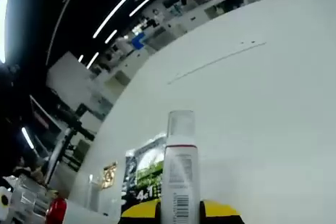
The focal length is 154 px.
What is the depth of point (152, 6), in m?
3.61
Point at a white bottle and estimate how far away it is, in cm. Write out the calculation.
Position in the image: (181, 177)
Edges: (162, 180), (199, 180)
Size in pixels = 199 − 162 = 37 px
Physical size ≈ 2.7 cm
Distance from the camera = focal length × physical size / size in pixels = 154 × 2.7 / 37 = 11.2 cm
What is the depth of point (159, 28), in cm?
152.1
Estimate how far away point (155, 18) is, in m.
3.93
